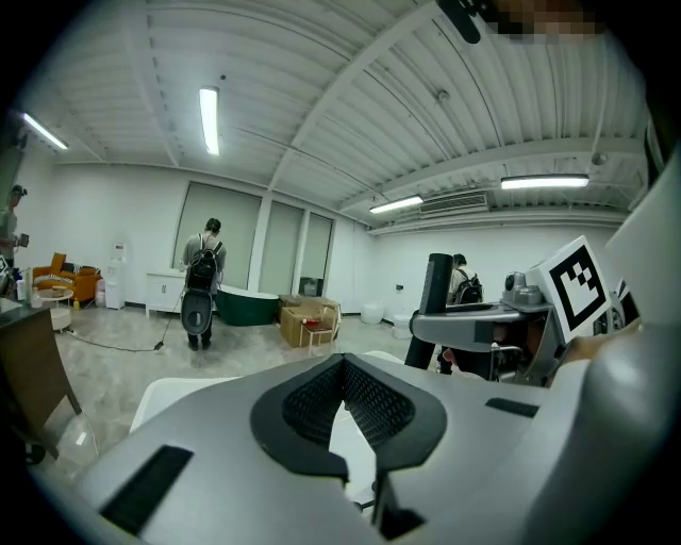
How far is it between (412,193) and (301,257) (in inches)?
105.86

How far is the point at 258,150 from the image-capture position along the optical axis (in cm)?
201.6

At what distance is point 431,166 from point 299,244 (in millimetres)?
2946

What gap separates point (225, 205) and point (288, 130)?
204.5cm

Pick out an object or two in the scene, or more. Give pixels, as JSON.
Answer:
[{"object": "backpack", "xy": [203, 282]}]

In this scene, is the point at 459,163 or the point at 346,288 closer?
the point at 459,163

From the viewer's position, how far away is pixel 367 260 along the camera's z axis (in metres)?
4.681

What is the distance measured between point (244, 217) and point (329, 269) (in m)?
2.284

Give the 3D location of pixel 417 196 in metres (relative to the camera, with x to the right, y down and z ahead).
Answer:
(1.273, -1.297, 2.361)

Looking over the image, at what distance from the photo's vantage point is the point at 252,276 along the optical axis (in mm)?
3065

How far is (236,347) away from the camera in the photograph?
183.1 centimetres

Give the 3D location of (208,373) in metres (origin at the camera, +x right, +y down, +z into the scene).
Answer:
(-1.335, 0.993, 1.207)

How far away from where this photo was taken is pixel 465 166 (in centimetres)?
150.5

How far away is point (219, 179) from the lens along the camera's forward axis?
2522 mm

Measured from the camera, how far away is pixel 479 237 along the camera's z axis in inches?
103.08

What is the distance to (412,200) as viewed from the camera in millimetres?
2459

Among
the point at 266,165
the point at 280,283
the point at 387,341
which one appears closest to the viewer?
the point at 266,165

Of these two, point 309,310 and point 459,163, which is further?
point 309,310
